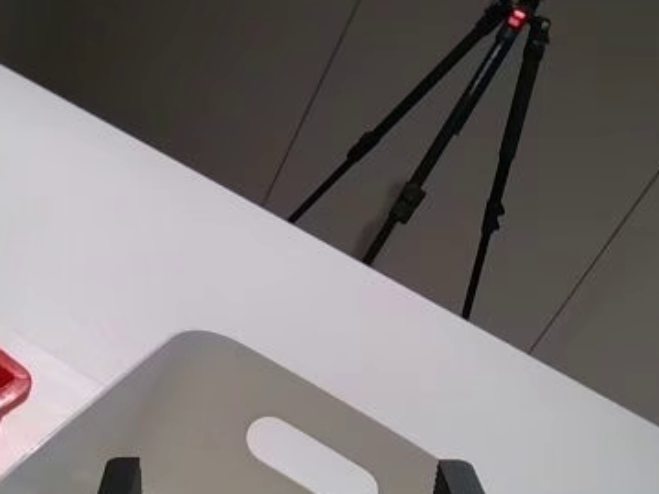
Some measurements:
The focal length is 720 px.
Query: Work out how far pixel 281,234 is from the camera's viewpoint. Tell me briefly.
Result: About 0.856 metres from the camera.
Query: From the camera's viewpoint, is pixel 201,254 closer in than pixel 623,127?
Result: yes
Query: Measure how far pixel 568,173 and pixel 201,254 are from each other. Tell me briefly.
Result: Just about 1.176 metres.
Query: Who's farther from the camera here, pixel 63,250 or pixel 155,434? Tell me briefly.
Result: Pixel 63,250 is further away.
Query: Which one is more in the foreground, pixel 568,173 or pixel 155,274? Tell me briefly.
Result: The nearer one is pixel 155,274.
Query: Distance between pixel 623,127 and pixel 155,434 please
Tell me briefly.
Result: The distance is about 1.491 metres.
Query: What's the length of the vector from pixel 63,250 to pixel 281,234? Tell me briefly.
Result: My estimate is 0.274 metres.
